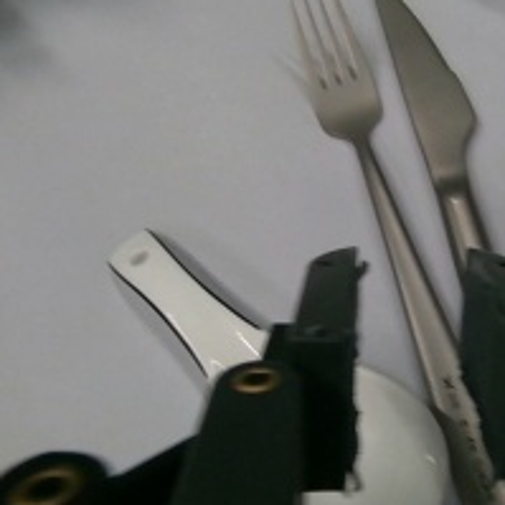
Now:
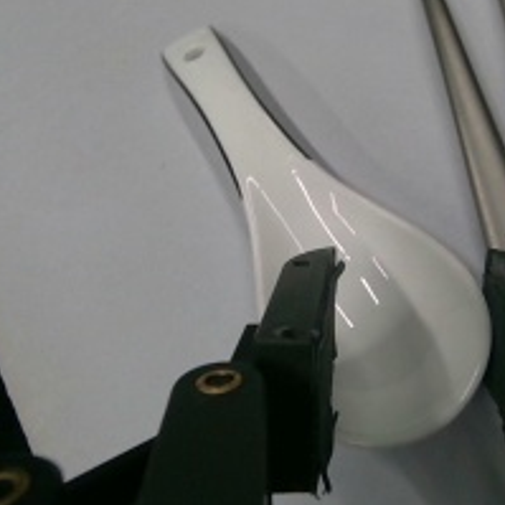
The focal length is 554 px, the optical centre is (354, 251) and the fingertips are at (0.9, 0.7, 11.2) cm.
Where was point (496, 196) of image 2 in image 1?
[433, 344]
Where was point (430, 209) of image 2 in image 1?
[379, 356]
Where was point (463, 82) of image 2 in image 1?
[401, 244]
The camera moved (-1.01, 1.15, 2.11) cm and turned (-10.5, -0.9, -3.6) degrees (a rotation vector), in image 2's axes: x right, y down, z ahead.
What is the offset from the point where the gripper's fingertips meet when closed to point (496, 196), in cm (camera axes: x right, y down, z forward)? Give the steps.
In image 1: (433, 344)
Lens distortion: small
Without the rotation = (433, 344) rotated by (10.5, 0.9, 3.6) degrees = (438, 247)
Parallax in x = 438 - 496 = -58 px
Pixels from centre = 438 - 354 = 84 px
Depth = (focal length * move right - pixels from centre * move ahead) / parallax = (554 * (-1.01) - 84 * 2.11) / (-58) = (-559.54 - 177.24) / (-58) = -736.78 / (-58) = 12.7 cm
Right of the camera = (x - centre x) * depth / focal length = (496 - 354) * 12.7 / 554 = 3.3 cm
Down from the camera = (y - centre y) * depth / focal length = (196 - 251) * 12.7 / 554 = -1.3 cm
From the fingertips = (right, down, depth) - fingertips = (3.3, -1.3, 12.7) - (0.9, 0.7, 11.2) = (2.4, -2.0, 1.5) cm
Between the fingers? no
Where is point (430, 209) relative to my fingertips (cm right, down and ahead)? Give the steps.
In image 1: (379, 356)
Lens distortion: small
Without the rotation = (379, 356) rotated by (10.5, 0.9, 3.6) degrees = (384, 255)
Parallax in x = 384 - 430 = -46 px
Pixels from centre = 384 - 354 = 30 px
Depth = (focal length * move right - pixels from centre * move ahead) / parallax = (554 * (-1.01) - 30 * 2.11) / (-46) = (-559.54 - 63.3) / (-46) = -622.84 / (-46) = 13.5 cm
Right of the camera = (x - centre x) * depth / focal length = (430 - 354) * 13.5 / 554 = 1.9 cm
Down from the camera = (y - centre y) * depth / focal length = (209 - 251) * 13.5 / 554 = -1.0 cm
From the fingertips = (right, down, depth) - fingertips = (1.9, -1.0, 13.5) - (0.9, 0.7, 11.2) = (1.0, -1.7, 2.3) cm
Between the fingers? no
